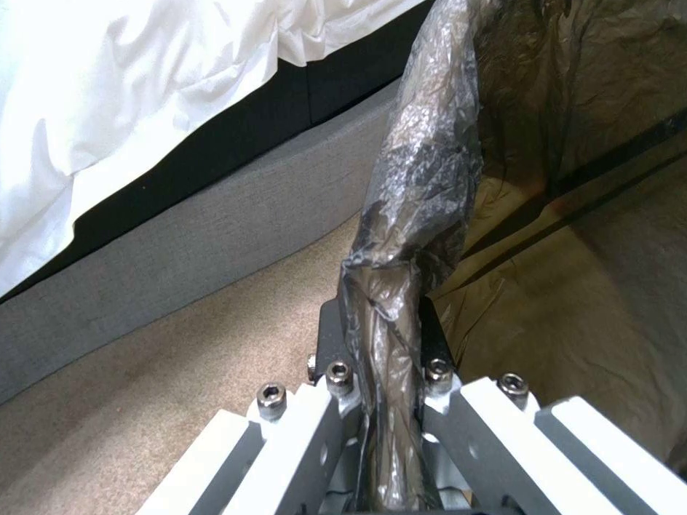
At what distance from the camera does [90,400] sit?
51.8 centimetres

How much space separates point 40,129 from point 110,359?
331 mm

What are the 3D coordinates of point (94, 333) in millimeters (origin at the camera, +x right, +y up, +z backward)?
(-392, -90, -546)

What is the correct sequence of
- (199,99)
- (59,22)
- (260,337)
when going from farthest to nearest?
(260,337) → (199,99) → (59,22)

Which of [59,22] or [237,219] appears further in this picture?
[237,219]

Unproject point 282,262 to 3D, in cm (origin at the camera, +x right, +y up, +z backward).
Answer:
(-11.7, -0.8, -67.3)

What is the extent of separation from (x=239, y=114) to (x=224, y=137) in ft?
0.110

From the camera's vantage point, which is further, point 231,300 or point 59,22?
point 231,300

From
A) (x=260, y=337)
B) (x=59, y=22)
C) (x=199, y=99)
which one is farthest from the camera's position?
(x=260, y=337)

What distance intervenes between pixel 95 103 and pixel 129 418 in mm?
333

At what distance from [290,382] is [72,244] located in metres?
0.324

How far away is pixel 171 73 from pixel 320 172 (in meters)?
0.304

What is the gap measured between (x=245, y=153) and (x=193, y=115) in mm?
132

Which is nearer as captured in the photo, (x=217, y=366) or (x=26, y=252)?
(x=26, y=252)

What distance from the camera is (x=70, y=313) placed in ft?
1.661

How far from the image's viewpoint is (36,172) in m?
0.327

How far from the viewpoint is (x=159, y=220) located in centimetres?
51.5

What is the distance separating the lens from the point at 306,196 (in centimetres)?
65.4

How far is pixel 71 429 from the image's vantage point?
49.4cm

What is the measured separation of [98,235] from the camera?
469mm

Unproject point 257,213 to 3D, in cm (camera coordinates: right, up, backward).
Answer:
(-14.9, 5.7, -60.8)

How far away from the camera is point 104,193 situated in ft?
1.184

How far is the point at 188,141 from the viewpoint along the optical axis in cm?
48.2
